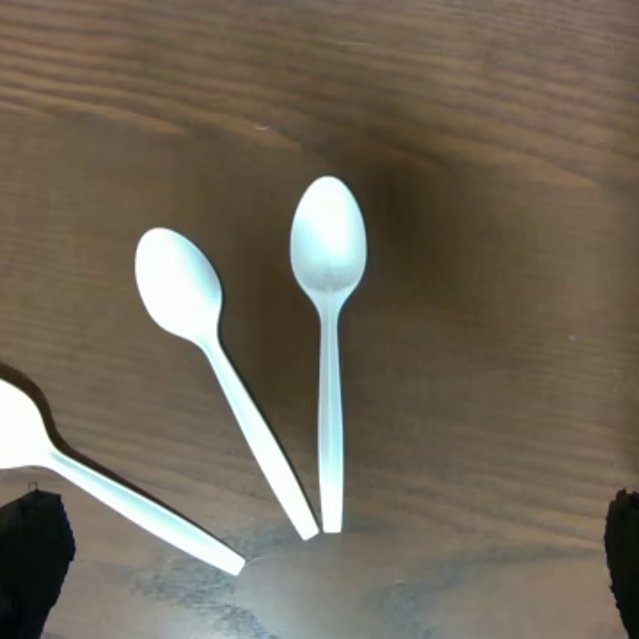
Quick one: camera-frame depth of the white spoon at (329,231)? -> about 0.285 m
